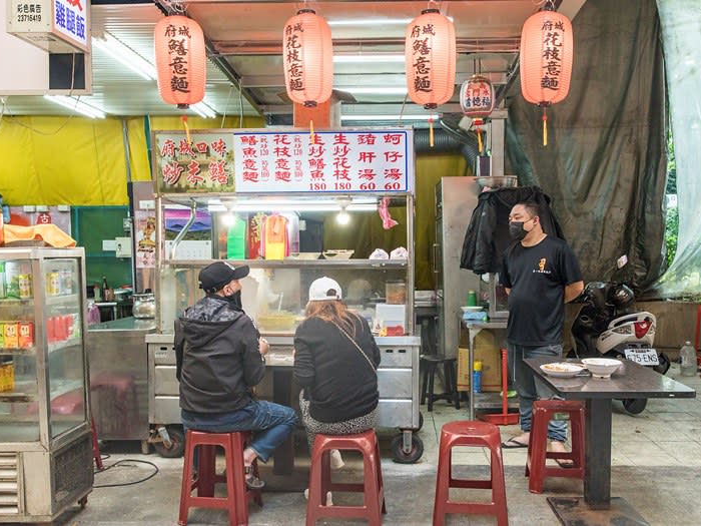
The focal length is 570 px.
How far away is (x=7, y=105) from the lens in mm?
8605

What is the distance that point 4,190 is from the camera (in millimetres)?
9240

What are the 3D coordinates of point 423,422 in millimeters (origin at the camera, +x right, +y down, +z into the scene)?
(737, 1614, 5746)

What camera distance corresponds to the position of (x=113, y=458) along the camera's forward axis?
5.01m

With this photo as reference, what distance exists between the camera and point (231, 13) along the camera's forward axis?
515 cm

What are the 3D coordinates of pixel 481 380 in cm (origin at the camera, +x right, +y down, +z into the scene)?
(147, 132, 635)

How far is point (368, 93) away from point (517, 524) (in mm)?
6005

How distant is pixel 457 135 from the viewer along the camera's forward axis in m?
7.94

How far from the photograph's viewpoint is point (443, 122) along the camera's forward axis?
7762 millimetres

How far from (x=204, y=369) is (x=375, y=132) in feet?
8.04

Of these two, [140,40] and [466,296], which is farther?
[466,296]

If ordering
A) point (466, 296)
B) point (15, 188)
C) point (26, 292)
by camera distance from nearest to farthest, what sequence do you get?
point (26, 292), point (466, 296), point (15, 188)

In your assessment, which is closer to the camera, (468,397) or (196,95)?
(196,95)

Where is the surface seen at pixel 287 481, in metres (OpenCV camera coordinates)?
(-0.49, 1.70, 4.44)

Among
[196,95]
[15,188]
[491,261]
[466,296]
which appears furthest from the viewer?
[15,188]

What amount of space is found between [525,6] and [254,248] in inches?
129

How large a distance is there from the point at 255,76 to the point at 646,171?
5.47 meters

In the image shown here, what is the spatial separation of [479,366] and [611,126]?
4.16m

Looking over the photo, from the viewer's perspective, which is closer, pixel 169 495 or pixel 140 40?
pixel 169 495

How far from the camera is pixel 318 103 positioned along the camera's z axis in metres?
4.79

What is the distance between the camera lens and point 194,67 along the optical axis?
187 inches

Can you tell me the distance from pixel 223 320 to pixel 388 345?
1549mm

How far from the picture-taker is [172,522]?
3.85 metres
